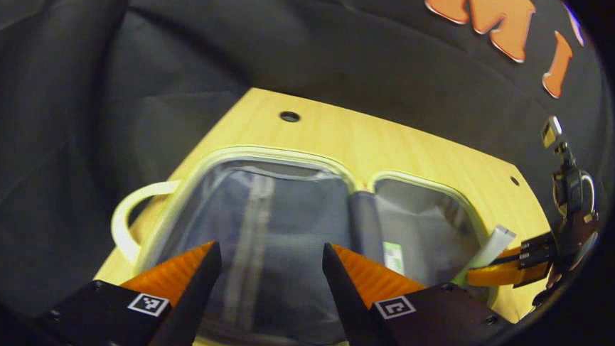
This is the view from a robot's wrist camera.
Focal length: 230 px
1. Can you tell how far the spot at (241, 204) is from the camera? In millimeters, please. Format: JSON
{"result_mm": 281}
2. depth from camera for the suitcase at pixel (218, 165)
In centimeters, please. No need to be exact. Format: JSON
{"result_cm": 30}
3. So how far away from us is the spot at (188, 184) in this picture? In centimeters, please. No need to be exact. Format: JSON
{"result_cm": 25}
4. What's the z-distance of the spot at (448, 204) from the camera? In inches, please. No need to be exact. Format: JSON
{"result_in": 14}
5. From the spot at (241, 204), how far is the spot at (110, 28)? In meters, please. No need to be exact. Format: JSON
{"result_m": 0.65}
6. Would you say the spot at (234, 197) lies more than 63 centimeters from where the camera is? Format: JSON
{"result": false}
